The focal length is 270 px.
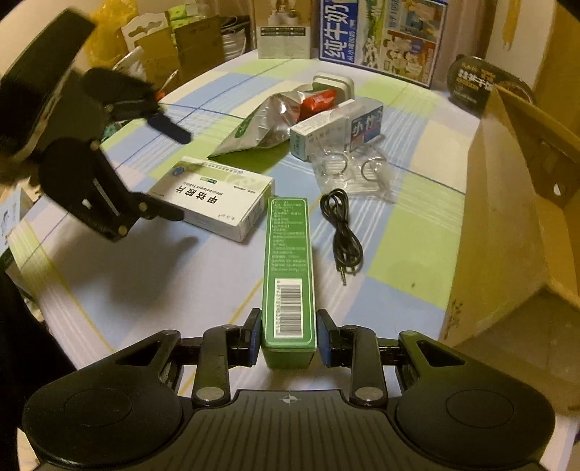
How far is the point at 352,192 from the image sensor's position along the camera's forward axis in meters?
0.280

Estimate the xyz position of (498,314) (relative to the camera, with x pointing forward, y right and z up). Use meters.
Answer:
(0.108, 0.110, -0.033)

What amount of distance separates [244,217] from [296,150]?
129 millimetres

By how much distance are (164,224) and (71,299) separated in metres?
0.133

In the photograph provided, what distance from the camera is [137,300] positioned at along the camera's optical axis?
0.215 meters

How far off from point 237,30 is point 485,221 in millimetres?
1603

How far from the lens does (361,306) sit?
209 mm

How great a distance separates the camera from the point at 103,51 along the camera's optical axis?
905mm

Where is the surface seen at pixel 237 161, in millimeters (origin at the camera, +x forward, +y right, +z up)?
(319, -62, 111)

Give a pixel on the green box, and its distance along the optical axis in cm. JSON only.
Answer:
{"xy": [289, 268], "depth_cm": 14.4}

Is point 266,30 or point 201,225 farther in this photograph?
point 266,30

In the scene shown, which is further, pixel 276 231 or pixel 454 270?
pixel 454 270

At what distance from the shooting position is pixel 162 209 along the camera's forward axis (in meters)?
0.209

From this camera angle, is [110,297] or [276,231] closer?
[276,231]

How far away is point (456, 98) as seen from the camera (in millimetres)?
419

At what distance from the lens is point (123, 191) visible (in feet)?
0.532

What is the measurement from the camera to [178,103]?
0.436 m

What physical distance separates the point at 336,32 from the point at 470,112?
343mm
